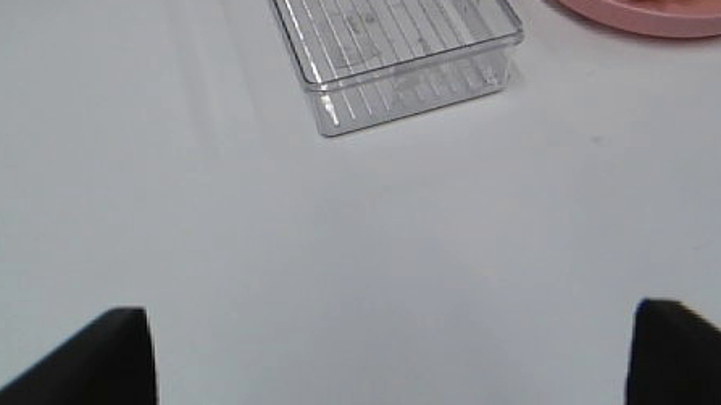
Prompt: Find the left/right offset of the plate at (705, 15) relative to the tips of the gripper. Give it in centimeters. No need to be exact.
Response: Centering the tool tip on the plate at (705, 15) calls for a sideways translation of 20 centimeters to the right.

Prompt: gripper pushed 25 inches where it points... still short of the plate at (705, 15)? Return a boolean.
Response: False

